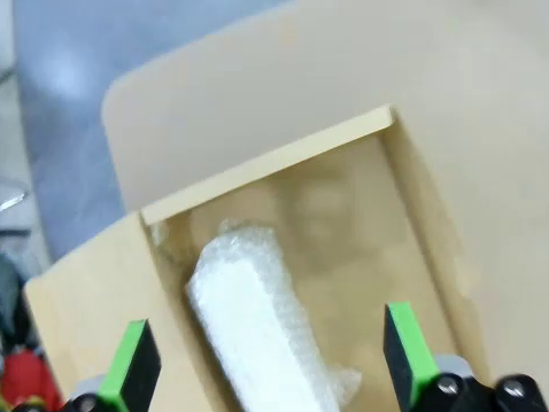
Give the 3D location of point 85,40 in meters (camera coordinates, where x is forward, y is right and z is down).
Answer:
(1.427, -0.733, -0.646)

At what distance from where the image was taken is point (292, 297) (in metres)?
0.302

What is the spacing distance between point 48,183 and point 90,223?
25.0cm

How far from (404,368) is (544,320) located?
287 millimetres

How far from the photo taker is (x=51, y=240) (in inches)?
55.20

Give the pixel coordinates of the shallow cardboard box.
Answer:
(416,235)

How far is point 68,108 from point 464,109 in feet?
4.814

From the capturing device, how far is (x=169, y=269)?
287 mm

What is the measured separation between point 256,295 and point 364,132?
12.5cm

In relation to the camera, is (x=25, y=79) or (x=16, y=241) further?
(x=25, y=79)

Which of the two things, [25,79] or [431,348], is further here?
[25,79]

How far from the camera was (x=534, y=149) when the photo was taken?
312mm

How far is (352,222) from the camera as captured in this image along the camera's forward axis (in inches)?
13.21

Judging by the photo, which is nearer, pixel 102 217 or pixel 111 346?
pixel 111 346

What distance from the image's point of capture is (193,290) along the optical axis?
0.912ft

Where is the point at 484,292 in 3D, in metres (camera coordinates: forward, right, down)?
(0.317, 0.177, 0.072)

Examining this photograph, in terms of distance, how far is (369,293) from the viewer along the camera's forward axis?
0.331 m

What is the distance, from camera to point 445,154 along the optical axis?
0.326 m
